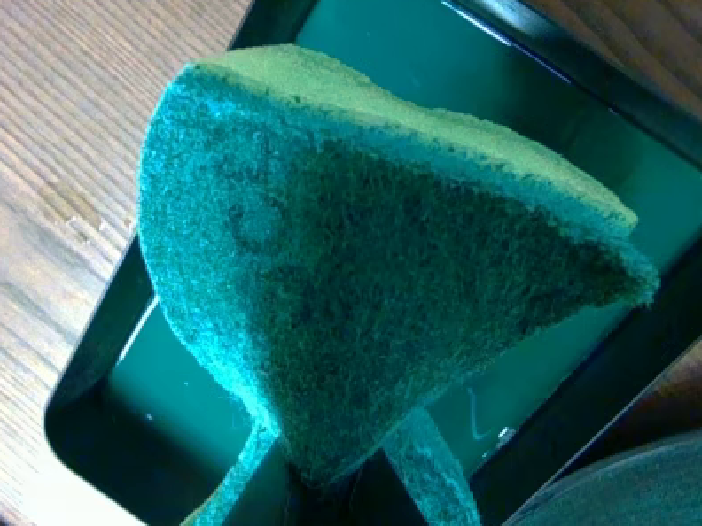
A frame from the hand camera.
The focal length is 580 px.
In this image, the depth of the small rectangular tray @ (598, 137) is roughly 22.1 cm.
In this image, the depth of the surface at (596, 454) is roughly 25.6 cm.
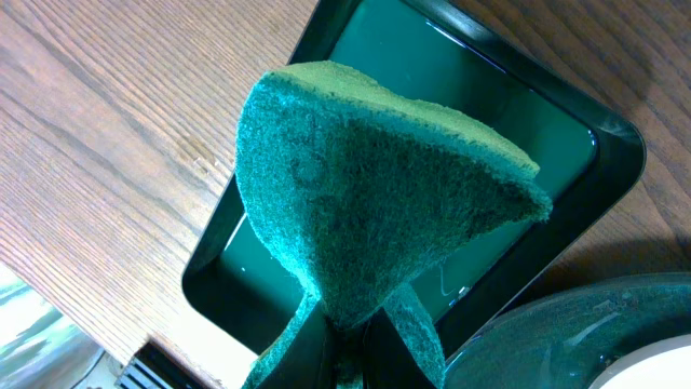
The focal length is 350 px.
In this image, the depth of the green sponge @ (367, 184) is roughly 7.1 cm.
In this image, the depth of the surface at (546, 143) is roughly 21.5 cm.
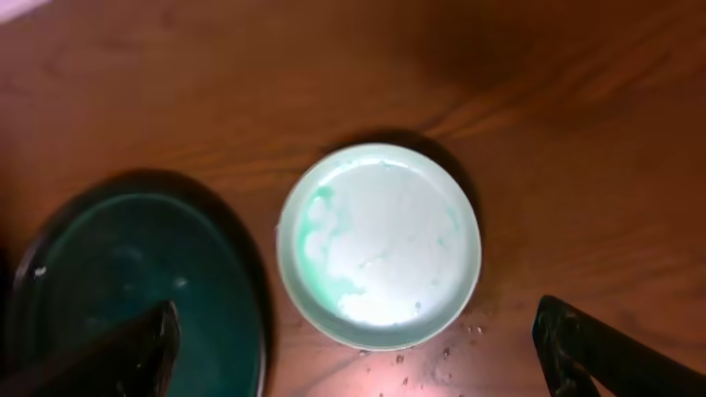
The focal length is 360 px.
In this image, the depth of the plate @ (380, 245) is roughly 34.3 cm.
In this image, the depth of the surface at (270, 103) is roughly 39.8 cm.
